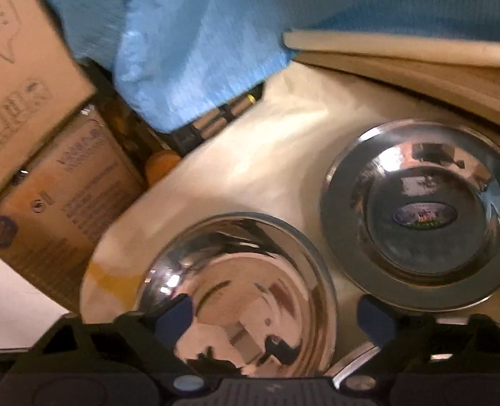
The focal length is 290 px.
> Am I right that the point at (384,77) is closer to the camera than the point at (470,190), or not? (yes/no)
No
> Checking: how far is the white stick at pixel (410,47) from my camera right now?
About 19 centimeters
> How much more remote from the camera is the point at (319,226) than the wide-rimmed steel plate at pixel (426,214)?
About 3 centimeters
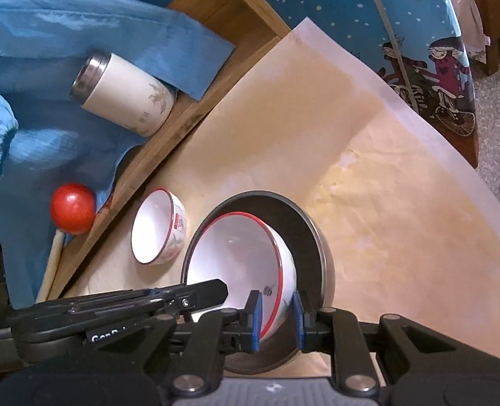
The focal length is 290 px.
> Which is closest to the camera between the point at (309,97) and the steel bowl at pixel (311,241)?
The steel bowl at pixel (311,241)
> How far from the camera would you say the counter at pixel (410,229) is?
About 17 centimeters
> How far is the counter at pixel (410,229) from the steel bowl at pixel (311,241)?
About 7 centimeters
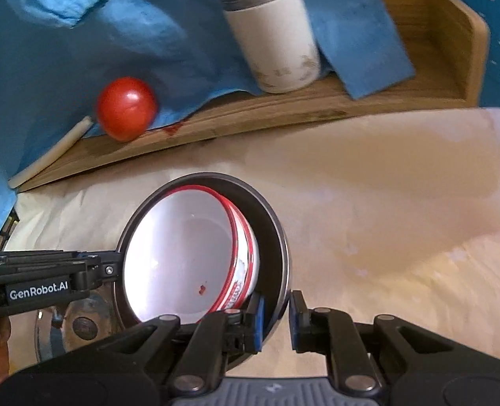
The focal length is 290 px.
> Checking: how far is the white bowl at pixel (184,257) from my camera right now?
About 16 centimeters
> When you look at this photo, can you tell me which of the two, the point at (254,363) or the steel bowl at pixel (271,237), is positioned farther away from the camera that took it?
The point at (254,363)
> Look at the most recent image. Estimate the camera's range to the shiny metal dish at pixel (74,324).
About 27 centimeters
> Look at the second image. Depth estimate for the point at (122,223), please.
About 41 centimeters
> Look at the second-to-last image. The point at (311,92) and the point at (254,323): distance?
About 19 centimeters
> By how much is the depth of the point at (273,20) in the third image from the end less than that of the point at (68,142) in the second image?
7 centimeters
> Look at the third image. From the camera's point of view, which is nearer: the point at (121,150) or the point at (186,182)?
The point at (186,182)
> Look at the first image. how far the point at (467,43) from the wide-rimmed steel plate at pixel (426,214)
About 14 centimeters
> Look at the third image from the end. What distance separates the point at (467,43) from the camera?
About 15 centimeters
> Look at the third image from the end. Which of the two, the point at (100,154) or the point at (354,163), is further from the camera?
The point at (100,154)
